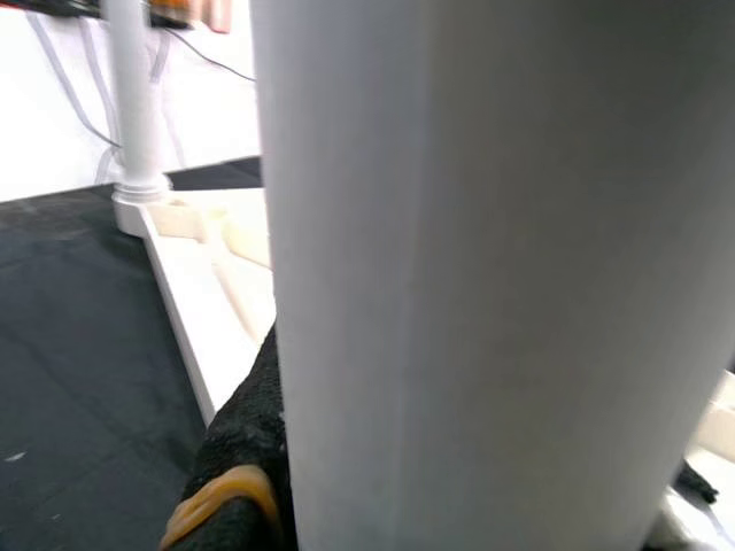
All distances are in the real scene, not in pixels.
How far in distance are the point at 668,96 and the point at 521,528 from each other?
0.172 ft

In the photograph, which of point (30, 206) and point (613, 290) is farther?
point (30, 206)

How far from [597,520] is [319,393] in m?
0.040

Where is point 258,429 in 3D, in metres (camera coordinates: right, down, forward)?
(-0.016, 0.024, 0.069)

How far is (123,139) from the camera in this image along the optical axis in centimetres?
42.0

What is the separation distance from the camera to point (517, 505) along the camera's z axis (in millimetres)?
58

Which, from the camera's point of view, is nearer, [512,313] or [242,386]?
[512,313]

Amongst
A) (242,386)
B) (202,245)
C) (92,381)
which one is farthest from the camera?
(202,245)

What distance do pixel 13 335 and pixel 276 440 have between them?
1.052 ft

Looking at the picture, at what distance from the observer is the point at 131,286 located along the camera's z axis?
1.217 ft

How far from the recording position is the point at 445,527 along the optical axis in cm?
6.1

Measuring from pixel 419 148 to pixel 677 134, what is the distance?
23 millimetres

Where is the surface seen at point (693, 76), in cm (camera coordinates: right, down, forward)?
(2.8, -1.7, 4.0)

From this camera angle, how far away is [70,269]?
0.379 m

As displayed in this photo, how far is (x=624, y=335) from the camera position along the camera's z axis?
4.9 cm

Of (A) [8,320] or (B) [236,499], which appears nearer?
(B) [236,499]

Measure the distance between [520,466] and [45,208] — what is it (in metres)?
0.543

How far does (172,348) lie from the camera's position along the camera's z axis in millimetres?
316

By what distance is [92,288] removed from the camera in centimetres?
36.0

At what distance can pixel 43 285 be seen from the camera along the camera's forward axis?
13.95 inches

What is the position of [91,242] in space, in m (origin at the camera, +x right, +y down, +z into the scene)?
(-0.254, -0.025, 0.423)

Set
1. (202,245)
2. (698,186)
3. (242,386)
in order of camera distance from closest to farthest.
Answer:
1. (698,186)
2. (242,386)
3. (202,245)

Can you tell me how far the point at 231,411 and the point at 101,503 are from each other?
0.661 feet
